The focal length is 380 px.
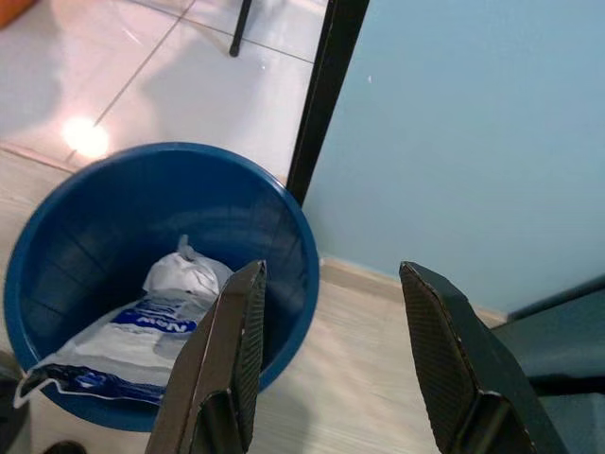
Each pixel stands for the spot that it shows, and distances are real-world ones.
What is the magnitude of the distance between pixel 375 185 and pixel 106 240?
354 mm

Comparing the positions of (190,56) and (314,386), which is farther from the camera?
(190,56)

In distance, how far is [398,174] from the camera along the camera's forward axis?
0.452 m

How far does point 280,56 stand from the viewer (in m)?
0.992

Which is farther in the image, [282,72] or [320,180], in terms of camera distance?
[282,72]

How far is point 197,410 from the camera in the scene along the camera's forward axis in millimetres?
64

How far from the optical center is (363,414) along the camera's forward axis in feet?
2.079

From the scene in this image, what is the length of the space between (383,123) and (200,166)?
0.228 m

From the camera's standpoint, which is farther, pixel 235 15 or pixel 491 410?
pixel 235 15

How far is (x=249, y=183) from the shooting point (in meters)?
0.477

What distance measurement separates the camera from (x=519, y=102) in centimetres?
33.2

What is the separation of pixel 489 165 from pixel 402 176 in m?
0.094

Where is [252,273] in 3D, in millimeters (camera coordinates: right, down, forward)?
(-13, 12, 97)

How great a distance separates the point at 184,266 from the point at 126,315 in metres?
0.161

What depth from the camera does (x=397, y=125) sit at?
39.2cm

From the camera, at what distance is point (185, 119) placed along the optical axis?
0.858 m

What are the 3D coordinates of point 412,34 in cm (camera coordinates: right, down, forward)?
(8.8, -15.3, 30.7)
